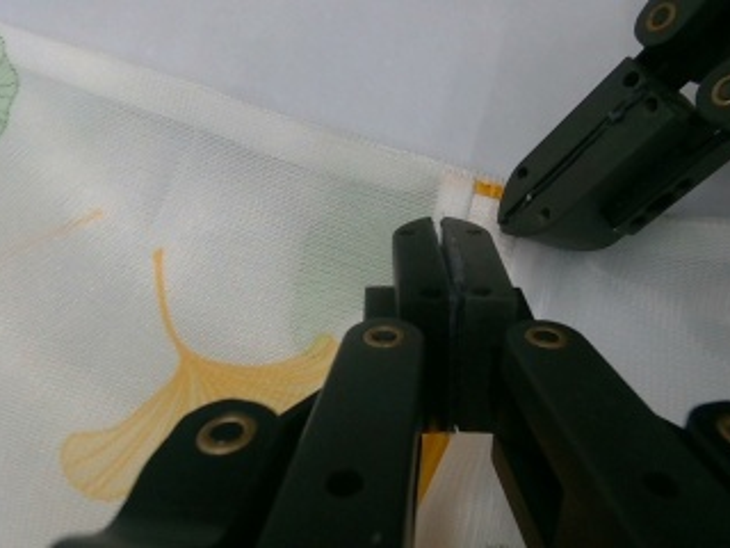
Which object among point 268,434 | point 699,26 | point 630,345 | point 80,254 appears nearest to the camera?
point 268,434

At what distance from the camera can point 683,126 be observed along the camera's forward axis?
8.1cm

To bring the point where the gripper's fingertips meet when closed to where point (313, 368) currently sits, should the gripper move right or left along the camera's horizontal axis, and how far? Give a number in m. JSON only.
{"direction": "left", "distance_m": 0.025}

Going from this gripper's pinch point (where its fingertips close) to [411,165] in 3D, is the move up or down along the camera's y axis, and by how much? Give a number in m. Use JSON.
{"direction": "up", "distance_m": 0.024}

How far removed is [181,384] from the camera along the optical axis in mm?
116

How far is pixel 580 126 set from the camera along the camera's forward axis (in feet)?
0.319

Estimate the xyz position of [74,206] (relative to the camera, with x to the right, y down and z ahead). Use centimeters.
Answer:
(-7.5, -1.8, 13.4)

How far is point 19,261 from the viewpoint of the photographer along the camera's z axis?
13.1 cm

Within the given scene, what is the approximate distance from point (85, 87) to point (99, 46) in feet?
0.052

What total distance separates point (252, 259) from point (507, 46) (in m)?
0.096

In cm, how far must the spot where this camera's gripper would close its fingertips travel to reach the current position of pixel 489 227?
2.2

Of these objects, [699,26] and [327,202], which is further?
[327,202]

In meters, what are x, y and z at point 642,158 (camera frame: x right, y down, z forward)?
(0.051, -0.021, 0.087)

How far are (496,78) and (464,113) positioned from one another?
0.60 inches

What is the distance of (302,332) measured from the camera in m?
0.117

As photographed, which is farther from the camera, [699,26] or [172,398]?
[172,398]

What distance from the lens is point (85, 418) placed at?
0.116 m

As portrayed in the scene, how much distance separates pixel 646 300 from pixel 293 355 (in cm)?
8.4

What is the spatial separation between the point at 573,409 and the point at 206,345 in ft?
0.284

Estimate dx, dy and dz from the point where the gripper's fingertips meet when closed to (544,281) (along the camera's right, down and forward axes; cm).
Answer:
(3.0, 0.6, 0.9)

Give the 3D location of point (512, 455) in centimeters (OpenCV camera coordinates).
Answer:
(2.2, 2.7, 7.2)

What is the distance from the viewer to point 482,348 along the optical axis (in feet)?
0.252

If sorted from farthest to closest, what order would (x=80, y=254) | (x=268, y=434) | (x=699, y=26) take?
(x=80, y=254), (x=699, y=26), (x=268, y=434)

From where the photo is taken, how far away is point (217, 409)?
6.5 centimetres

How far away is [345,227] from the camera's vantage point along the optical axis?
125 millimetres

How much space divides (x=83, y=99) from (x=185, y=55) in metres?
0.031
